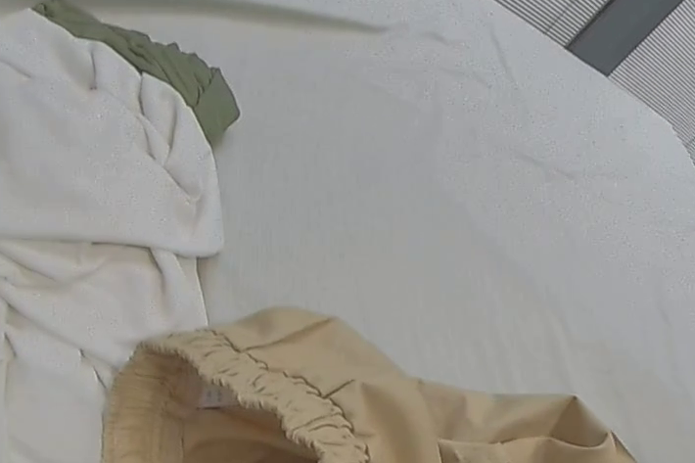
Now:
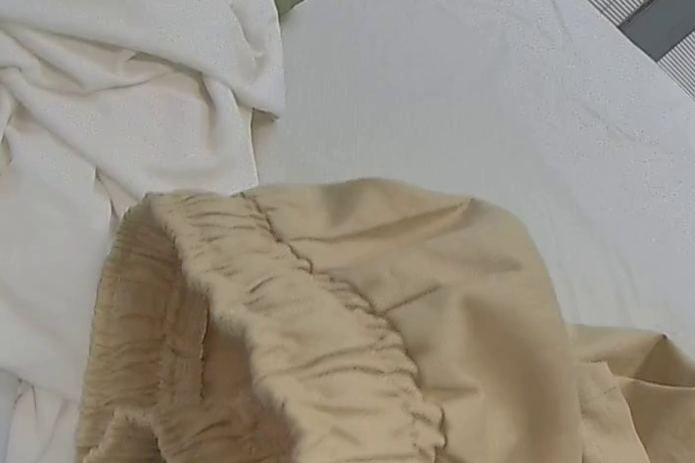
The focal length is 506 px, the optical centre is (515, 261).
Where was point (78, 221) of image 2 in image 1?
[75, 393]
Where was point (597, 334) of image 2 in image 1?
[512, 404]
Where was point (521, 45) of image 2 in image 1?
[455, 102]
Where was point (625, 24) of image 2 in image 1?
[580, 36]
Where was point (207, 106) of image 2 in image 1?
[156, 272]
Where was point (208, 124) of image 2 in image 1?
[159, 289]
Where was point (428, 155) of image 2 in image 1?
[360, 249]
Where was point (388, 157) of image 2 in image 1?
[322, 261]
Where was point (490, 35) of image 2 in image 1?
[423, 100]
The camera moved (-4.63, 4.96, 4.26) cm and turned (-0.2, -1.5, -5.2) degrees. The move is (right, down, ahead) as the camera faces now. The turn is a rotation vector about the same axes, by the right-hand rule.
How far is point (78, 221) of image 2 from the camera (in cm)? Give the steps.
Same point in image 1: (75, 393)
Lens distortion: too large to triangulate
Depth ≈ 12.6 cm
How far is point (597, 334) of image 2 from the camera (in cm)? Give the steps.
Same point in image 1: (512, 404)
Lens distortion: small
Without the rotation = (512, 404) rotated by (0.2, 1.5, 5.2) degrees = (512, 402)
Disparity in x = 512 − 597 = -85 px
Pixels from centre = 512 − 515 = -3 px
Depth = (focal length × move right − pixels from centre × move ahead) / disparity = (506 × (-4.63) − (-3) × 4.26) / (-85) = (-2342.78 − (-12.78)) / (-85) = -2330 / (-85) = 27.4 cm
